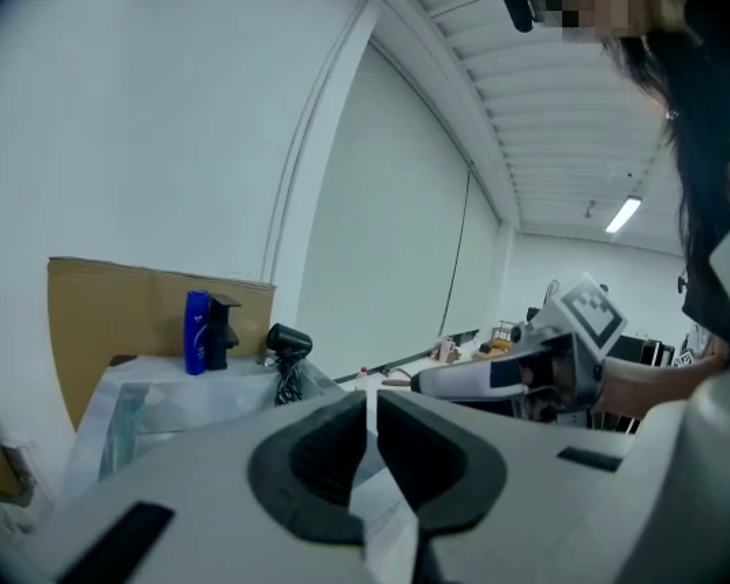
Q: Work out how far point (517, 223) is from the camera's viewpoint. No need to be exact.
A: It's 315cm away.
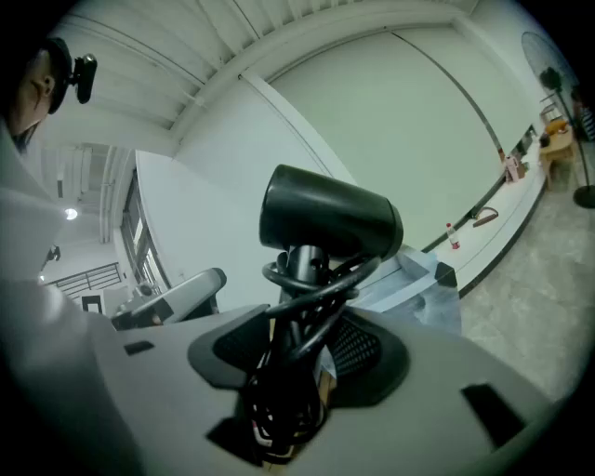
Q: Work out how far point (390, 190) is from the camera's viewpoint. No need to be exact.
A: It's 87cm away.
